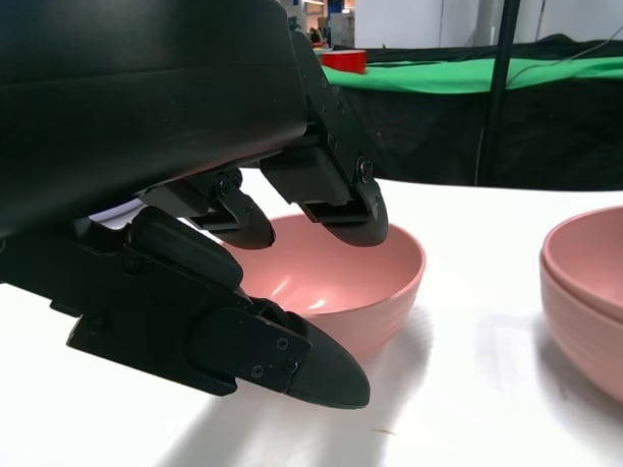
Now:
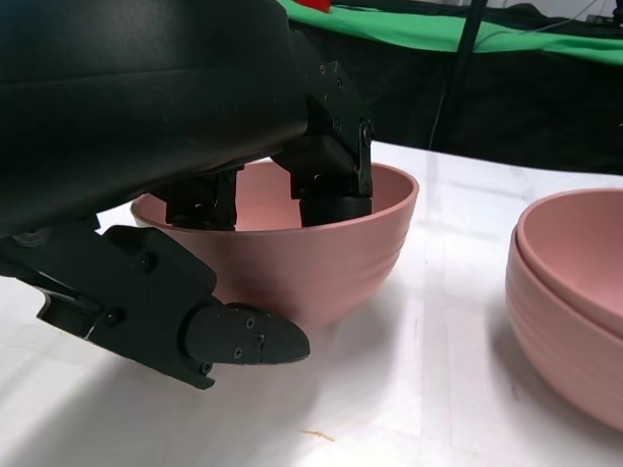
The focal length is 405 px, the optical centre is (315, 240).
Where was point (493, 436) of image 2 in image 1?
[541, 432]
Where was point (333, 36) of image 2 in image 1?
[370, 93]
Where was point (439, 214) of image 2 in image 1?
[482, 243]
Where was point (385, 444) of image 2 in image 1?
[441, 438]
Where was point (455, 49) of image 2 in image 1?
[488, 88]
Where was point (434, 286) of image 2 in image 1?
[480, 307]
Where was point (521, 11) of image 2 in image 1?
[552, 42]
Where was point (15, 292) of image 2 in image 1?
hidden
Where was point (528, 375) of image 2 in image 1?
[575, 380]
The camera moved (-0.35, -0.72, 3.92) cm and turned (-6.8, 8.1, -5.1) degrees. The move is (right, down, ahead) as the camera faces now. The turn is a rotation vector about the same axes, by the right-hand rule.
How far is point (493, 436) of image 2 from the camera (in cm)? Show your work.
In image 1: (541, 432)
Lens distortion: small
Corrected for the turn = (541, 432) rotated by (6.8, -8.1, 5.1) degrees = (449, 381)
Disparity in y = 381 - 436 = -55 px
Pixels from centre = 381 - 240 = 141 px
Depth = (focal length * move down - pixels from centre * move ahead) / disparity = (405 * (-0.72) - 141 * 3.92) / (-55) = (-291.6 - 552.72) / (-55) = -844.32 / (-55) = 15.4 cm
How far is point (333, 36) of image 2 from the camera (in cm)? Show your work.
In image 1: (370, 93)
Lens distortion: small
Corrected for the turn = (370, 93) rotated by (6.8, -8.1, 5.1) degrees = (329, 41)
Disparity in y = 41 - 36 = 5 px, too small to triangulate
Estimated depth ~ 70.2 cm
